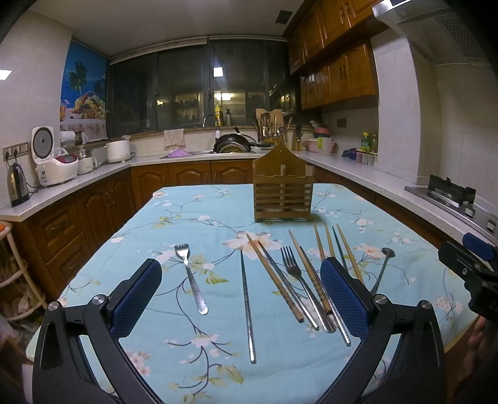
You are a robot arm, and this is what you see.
- Grasp planning: width of the wooden slatted utensil holder?
- 146 mm
- Let me know the depth of the small fork at (x=191, y=278).
- 282 mm
- I'm trying to tell which is farther from the camera, the larger fork at (x=303, y=283) or the wooden slatted utensil holder.
- the wooden slatted utensil holder
- Quick one: the metal chopstick or the blue floral cloth, which is farther out from the camera?
- the blue floral cloth
